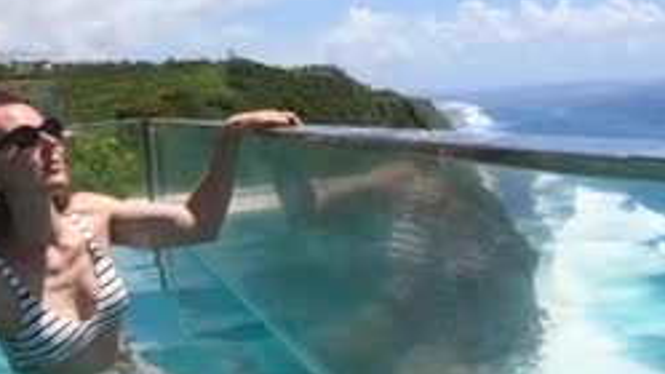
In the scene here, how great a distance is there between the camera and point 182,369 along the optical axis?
17.4 ft

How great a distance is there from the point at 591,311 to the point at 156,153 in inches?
229

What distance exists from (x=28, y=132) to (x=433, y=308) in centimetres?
136

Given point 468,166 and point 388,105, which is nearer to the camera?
point 468,166

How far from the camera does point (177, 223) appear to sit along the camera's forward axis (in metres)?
4.15

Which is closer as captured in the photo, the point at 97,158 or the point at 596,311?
the point at 596,311

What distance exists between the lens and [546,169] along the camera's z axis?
2817 millimetres

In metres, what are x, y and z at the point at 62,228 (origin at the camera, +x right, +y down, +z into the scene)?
(-0.85, 0.13, 3.65)

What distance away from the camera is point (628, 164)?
7.94 ft

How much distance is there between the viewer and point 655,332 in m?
2.55

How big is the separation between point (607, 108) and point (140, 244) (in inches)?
2602

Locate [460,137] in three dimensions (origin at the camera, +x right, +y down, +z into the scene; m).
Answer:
(0.38, -0.15, 3.39)

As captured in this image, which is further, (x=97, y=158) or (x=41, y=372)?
(x=97, y=158)

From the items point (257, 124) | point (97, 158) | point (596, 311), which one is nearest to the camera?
point (596, 311)

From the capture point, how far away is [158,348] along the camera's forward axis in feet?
19.0

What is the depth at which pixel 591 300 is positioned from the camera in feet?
9.32

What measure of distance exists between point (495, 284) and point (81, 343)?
1.30m

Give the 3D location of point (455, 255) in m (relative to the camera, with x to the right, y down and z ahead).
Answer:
(0.37, 0.21, 3.48)

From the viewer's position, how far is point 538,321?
9.98ft

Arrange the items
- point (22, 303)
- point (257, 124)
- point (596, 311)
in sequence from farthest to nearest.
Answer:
point (257, 124), point (22, 303), point (596, 311)

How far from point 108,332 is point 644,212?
1911 millimetres

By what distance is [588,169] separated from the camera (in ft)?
8.55

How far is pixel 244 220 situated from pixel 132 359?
192cm
